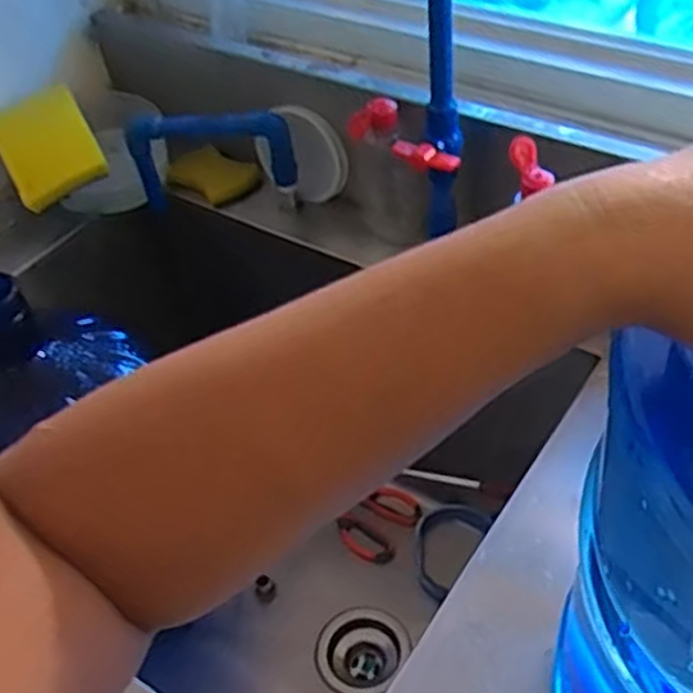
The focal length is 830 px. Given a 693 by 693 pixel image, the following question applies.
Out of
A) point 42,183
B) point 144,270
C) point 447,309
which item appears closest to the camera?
point 447,309

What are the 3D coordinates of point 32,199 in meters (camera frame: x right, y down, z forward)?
(-0.325, -0.152, 0.884)

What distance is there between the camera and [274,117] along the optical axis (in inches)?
35.18

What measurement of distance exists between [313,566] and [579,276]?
0.90 meters

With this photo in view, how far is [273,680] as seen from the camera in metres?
1.05

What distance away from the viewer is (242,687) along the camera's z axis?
1061 millimetres

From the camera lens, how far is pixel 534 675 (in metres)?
0.55

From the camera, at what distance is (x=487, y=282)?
0.757 ft

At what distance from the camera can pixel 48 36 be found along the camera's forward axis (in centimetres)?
107.7

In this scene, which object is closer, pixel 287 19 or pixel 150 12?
pixel 287 19

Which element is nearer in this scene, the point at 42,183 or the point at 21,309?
the point at 21,309

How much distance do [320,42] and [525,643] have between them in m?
0.72

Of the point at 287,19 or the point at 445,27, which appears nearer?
the point at 445,27

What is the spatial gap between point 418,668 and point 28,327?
0.45 meters

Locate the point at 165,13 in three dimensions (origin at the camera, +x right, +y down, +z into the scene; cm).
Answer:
(-22.4, -41.4, 106.9)

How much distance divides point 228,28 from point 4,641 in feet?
2.76

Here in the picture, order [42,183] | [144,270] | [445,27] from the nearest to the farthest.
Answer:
[445,27], [42,183], [144,270]

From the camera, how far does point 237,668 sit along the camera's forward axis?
41.83 inches

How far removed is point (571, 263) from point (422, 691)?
1.375 ft

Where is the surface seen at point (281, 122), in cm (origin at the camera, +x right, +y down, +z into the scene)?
(-6.8, -23.6, 89.6)

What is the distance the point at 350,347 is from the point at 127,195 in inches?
33.71

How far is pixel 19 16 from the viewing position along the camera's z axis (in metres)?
1.00

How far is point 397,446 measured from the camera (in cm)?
26.0
